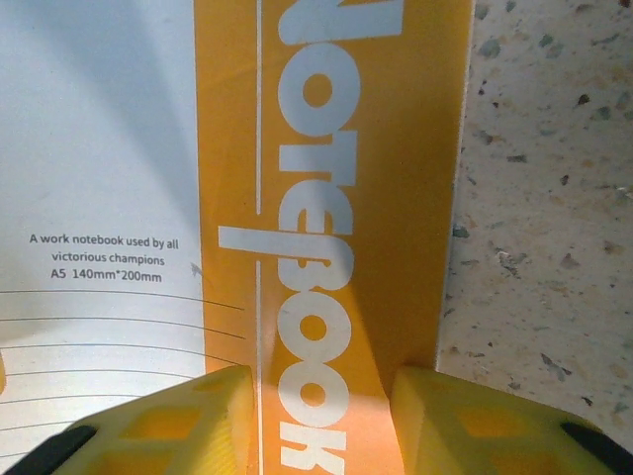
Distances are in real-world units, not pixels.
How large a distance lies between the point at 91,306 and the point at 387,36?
0.108 meters

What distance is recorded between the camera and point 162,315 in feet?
0.358

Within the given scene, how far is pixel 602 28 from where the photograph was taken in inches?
2.55

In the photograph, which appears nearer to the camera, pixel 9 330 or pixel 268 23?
pixel 268 23

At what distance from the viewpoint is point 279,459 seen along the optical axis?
0.346ft

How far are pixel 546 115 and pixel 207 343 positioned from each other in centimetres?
9.6

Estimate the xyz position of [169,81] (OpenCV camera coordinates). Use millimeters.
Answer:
(-37, -39, 95)

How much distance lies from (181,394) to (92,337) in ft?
0.197

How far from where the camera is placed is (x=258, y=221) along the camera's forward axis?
0.305 ft

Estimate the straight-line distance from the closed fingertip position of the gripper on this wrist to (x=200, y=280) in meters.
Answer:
0.042

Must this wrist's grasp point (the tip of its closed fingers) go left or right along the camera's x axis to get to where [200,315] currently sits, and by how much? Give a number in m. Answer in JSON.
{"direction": "left", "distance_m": 0.034}

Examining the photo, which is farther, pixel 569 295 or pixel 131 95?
pixel 131 95

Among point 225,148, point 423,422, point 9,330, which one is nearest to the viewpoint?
point 423,422

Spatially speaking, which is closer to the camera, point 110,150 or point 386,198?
point 386,198

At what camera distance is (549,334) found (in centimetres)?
7.8

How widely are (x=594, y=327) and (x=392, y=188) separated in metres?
0.048

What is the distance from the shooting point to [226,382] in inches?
3.13

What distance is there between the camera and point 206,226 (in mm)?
99

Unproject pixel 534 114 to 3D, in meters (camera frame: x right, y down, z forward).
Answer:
(0.040, -0.024, 0.071)

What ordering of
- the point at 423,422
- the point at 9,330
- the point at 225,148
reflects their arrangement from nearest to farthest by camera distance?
the point at 423,422
the point at 225,148
the point at 9,330

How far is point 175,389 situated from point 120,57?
0.272 feet

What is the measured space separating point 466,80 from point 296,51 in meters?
0.035

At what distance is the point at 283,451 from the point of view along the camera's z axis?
104 millimetres

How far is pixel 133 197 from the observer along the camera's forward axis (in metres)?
0.104

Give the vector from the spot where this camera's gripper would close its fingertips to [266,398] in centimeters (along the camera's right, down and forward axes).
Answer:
(-1.5, 0.7, 1.0)

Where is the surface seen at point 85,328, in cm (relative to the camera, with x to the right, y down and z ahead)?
(-7.1, 2.6, 11.7)

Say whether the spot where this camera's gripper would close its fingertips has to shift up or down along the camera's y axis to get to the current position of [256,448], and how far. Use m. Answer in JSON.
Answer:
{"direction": "down", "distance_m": 0.023}
